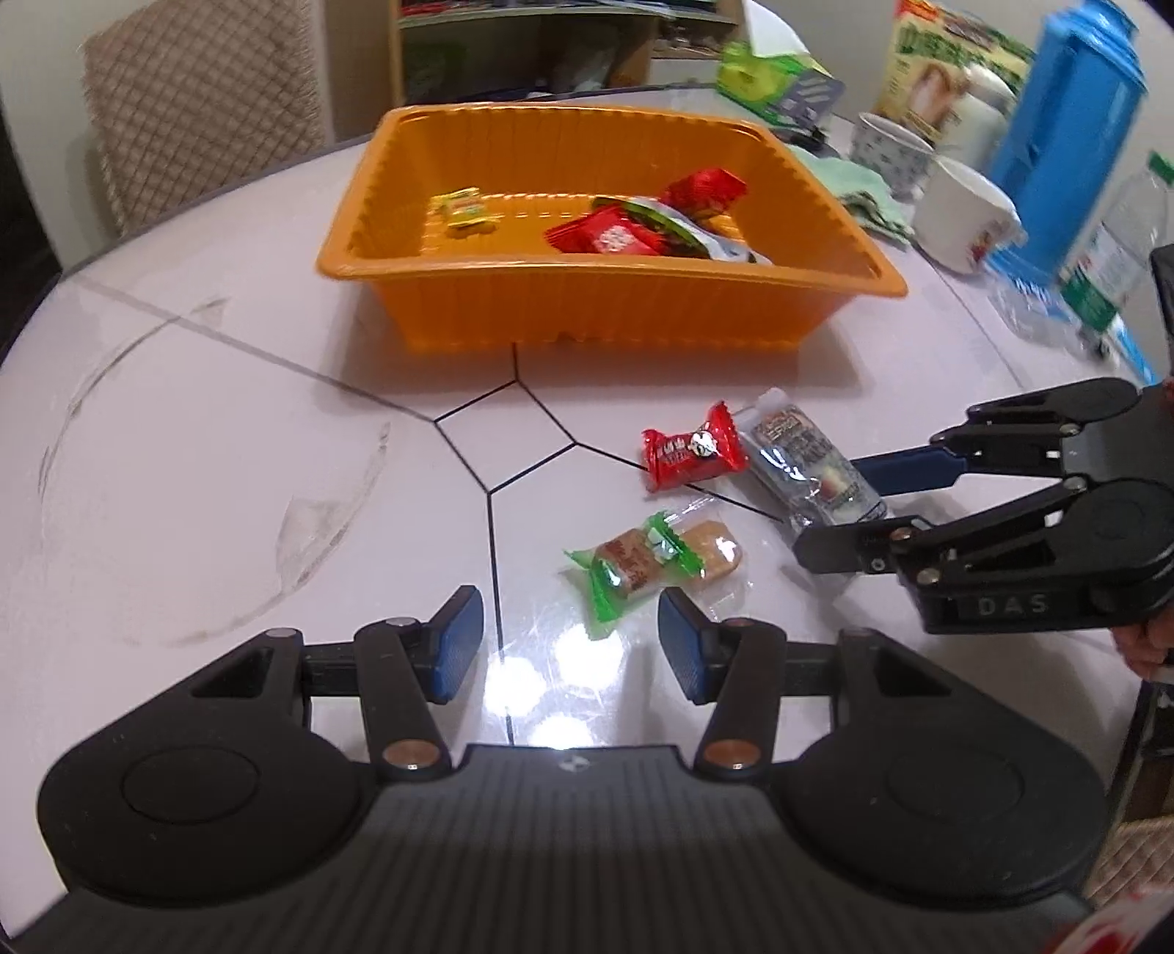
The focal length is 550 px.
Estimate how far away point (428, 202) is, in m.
0.336
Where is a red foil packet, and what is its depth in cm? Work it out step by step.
Pixel: (711, 452)
Endpoints: (647, 468), (736, 433)
Size in the image = √((736 - 647)² + (468 - 433)²) = 96 px
True size ≈ 3.9 cm
Distance from the camera = focal length × true size / size in the image = 550 × 3.9 / 96 = 22.3 cm
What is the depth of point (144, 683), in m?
0.153
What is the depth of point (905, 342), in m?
0.312
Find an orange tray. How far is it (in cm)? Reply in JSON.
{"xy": [499, 286], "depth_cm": 22.2}
